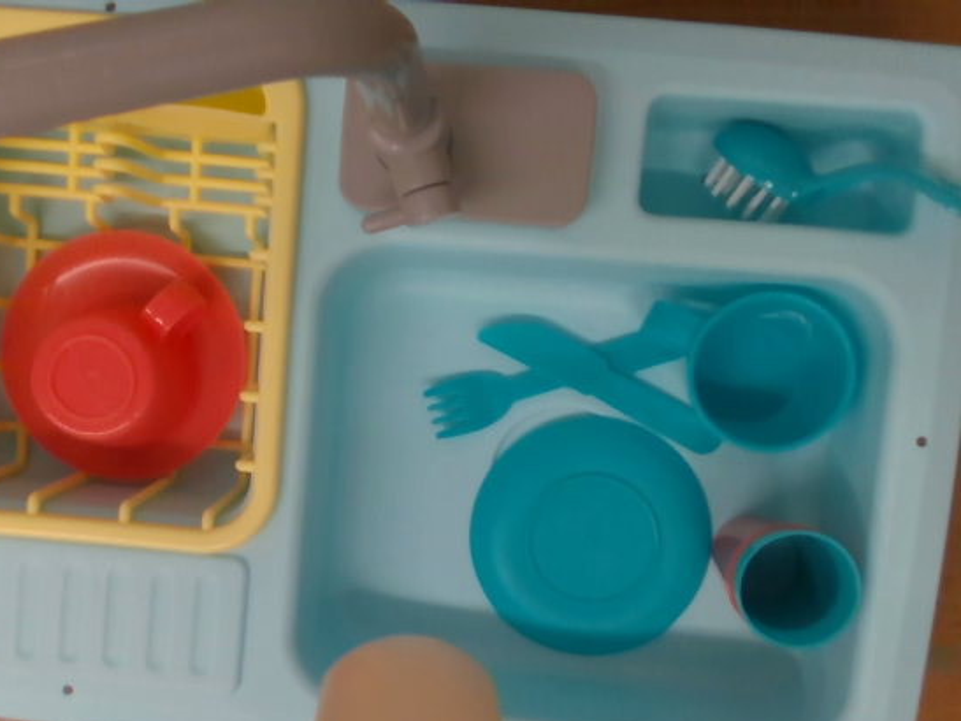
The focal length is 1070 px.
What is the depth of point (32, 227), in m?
0.44
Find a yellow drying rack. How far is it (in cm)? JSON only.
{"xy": [264, 118], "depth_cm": 37.2}
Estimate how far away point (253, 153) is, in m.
0.42
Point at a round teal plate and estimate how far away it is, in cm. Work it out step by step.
Position in the image: (592, 519)
Edge pixels: (471, 534), (710, 534)
Apparent size = 710 - 471 = 239 px
Physical size ≈ 9.7 cm
Depth = focal length * physical size / apparent size = 1070 * 9.7 / 239 = 43.4 cm
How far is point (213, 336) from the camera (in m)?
0.43
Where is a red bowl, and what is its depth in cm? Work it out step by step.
Position in the image: (123, 347)
Edge pixels: (13, 299), (233, 409)
Apparent size = sqrt((233 - 13)^2 + (409 - 299)^2) = 246 px
Physical size ≈ 9.7 cm
Depth = focal length * physical size / apparent size = 1070 * 9.7 / 246 = 42.2 cm
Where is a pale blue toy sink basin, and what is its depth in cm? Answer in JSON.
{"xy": [712, 711], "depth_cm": 42.0}
